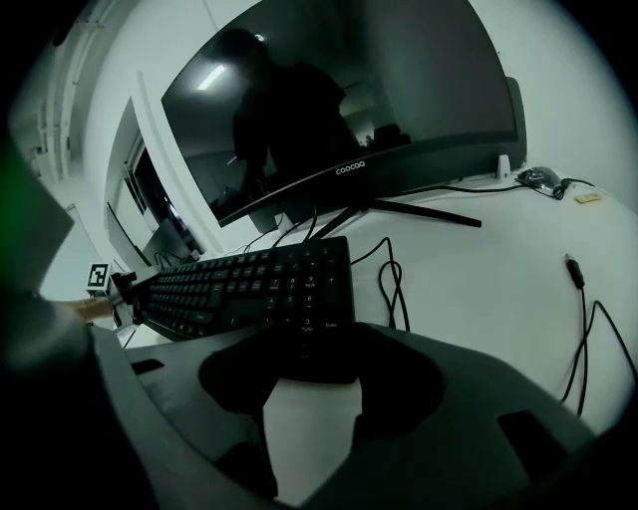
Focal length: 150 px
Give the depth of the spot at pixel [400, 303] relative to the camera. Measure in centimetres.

Around 14.0 cm

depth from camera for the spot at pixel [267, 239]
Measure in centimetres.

Around 43.5 cm

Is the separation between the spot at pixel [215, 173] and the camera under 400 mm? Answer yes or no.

Yes

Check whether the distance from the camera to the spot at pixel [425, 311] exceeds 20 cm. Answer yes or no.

No

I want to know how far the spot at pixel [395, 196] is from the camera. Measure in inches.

Around 11.9 in

